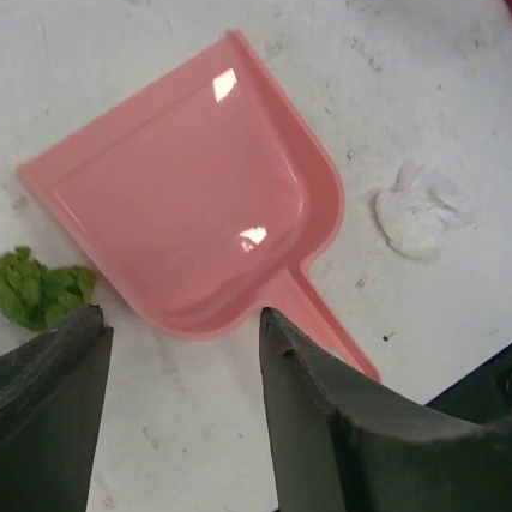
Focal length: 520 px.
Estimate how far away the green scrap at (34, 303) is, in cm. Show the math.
Physical span ≈ 2.9 cm
Edges: (26, 327), (46, 268)
Span in pixels = √((46 - 26)² + (327 - 268)²) = 62 px
Depth = focal length · physical span / span in pixels = 520 · 2.9 / 62 = 24.3 cm
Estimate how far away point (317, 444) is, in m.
0.08
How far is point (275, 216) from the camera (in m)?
0.31
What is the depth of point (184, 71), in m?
0.28
